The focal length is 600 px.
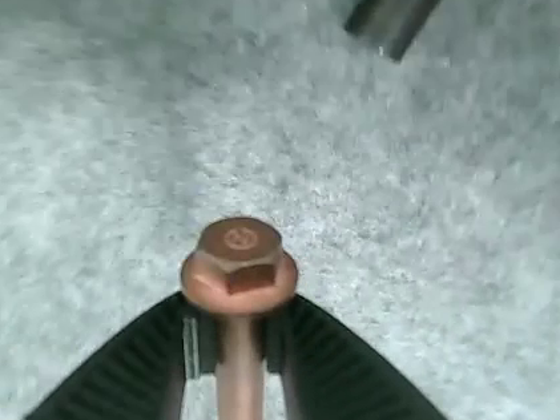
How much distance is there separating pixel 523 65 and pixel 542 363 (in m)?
0.105

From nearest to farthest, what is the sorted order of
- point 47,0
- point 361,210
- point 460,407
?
point 47,0
point 361,210
point 460,407

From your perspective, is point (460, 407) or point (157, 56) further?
point (460, 407)

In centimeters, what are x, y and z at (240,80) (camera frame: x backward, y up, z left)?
(-17.2, 3.7, 1.2)

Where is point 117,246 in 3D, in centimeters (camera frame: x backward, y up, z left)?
(-19.5, -1.2, 5.3)

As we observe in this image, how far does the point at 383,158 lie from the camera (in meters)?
0.183

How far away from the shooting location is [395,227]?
0.631 ft

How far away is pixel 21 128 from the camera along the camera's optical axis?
0.178 m

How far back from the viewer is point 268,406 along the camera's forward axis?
8.72 inches

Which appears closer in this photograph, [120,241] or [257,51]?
[257,51]

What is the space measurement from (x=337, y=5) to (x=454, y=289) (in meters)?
0.100

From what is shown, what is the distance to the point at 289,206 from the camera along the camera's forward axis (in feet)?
0.620

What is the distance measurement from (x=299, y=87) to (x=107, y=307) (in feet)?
0.325

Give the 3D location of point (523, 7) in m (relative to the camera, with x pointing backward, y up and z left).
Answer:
(-0.165, 0.056, -0.067)

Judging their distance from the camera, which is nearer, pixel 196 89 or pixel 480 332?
pixel 196 89

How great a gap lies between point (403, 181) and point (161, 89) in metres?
0.078

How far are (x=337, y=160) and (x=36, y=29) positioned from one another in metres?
0.094

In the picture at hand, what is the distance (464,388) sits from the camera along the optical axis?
218 mm

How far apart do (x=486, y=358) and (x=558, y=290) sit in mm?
34

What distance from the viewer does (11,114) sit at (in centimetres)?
17.6

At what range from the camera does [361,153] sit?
182 millimetres

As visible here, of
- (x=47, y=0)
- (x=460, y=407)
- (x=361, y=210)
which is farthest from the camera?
(x=460, y=407)

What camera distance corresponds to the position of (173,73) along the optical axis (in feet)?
0.562
